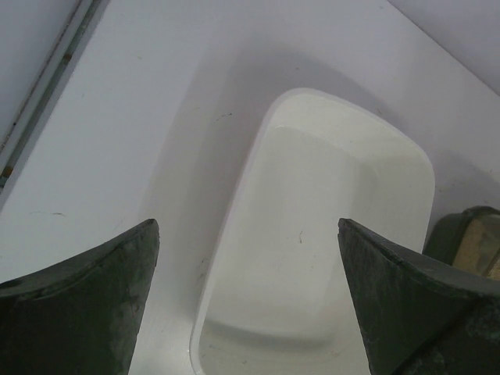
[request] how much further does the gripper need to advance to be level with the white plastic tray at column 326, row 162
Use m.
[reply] roughly 0.232 meters
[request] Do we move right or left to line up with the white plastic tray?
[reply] right
